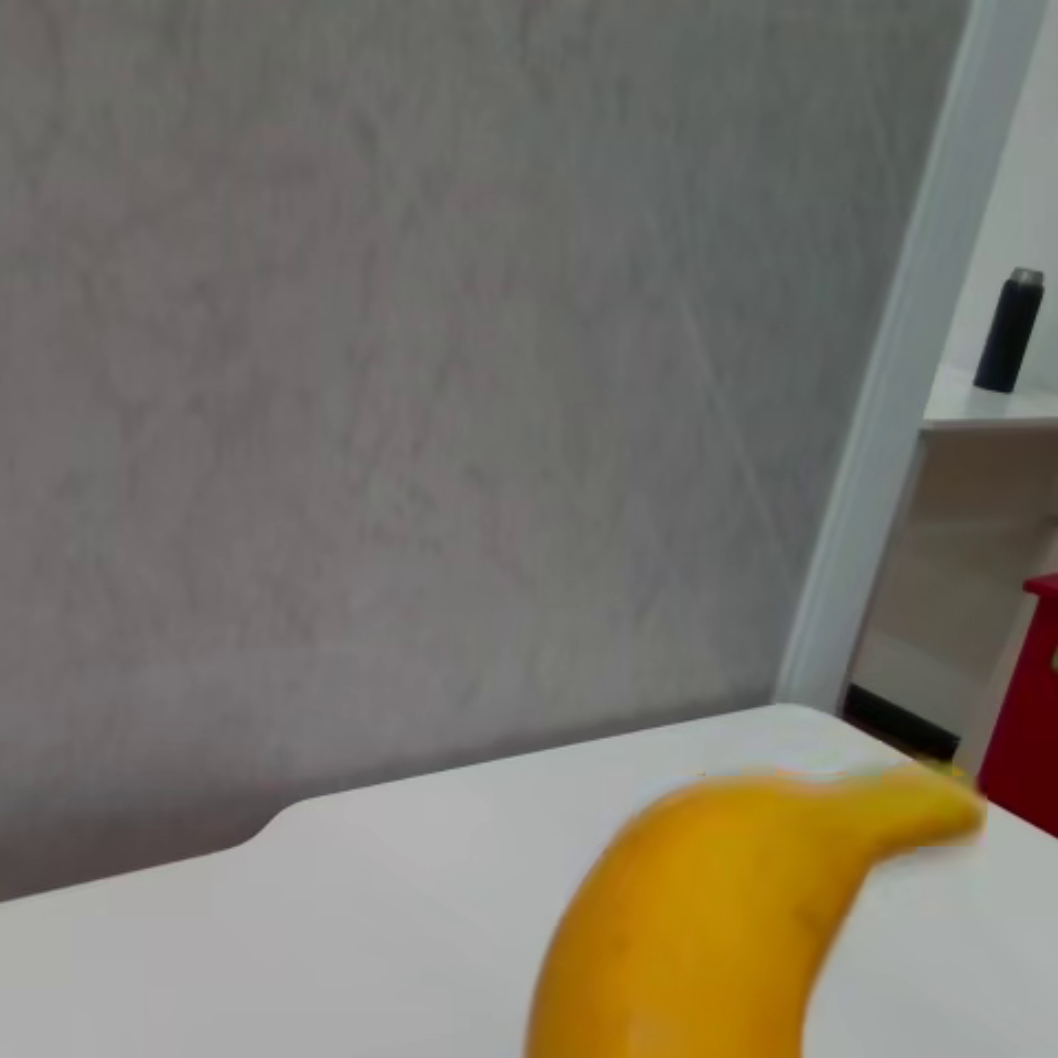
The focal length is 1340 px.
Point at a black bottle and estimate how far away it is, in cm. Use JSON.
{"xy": [1012, 329], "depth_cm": 149.2}
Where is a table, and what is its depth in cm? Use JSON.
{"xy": [201, 951], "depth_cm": 51.2}
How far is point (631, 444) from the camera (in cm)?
67.1
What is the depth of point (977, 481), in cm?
161.0
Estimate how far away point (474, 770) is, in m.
0.68
